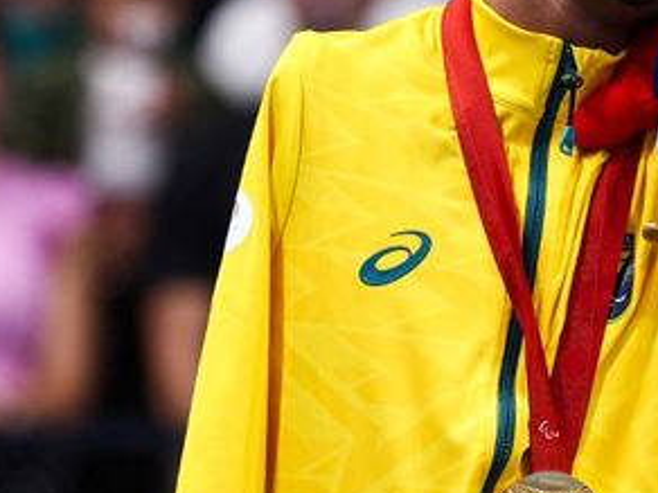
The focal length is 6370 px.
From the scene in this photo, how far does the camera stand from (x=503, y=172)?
8098 millimetres

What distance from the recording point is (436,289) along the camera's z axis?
26.4 ft

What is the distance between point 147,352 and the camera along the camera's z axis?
15155mm

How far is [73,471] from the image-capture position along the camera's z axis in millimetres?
14043

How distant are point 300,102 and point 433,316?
0.36m

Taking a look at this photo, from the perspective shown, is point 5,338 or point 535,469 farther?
point 5,338

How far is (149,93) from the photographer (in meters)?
15.5

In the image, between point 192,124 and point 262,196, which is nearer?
point 262,196

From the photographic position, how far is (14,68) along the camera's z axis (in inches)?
612

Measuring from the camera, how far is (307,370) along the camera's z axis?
8.09 m

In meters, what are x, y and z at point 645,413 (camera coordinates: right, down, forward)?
(0.40, 0.21, 7.99)

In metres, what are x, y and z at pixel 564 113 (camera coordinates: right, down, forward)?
(0.30, -0.17, 8.21)

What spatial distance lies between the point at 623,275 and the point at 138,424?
5779 millimetres

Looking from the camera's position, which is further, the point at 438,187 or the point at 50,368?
the point at 50,368

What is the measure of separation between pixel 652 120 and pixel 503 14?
1.02 feet

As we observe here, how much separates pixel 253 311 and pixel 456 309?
0.26 metres

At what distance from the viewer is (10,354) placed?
14394 millimetres

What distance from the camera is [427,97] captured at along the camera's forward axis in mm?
8216

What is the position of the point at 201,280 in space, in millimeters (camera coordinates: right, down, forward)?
(-287, 76, 14361)

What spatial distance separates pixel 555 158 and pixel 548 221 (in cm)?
12

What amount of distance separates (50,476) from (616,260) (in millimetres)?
5992
